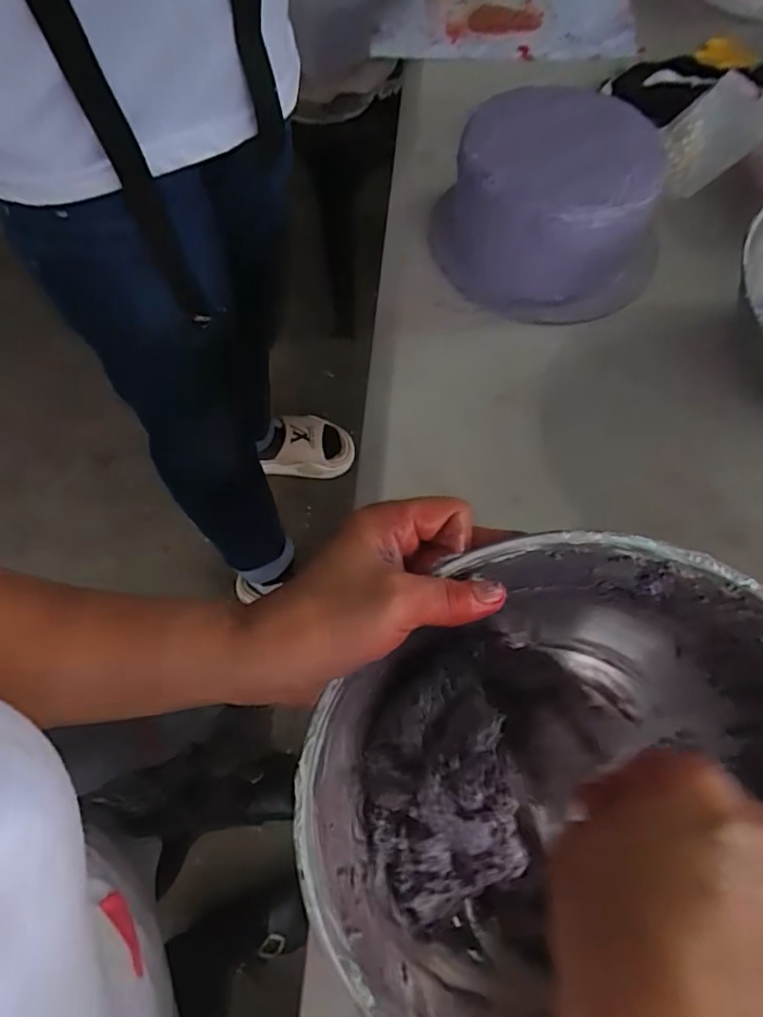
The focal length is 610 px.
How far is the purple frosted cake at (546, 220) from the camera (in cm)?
48.2
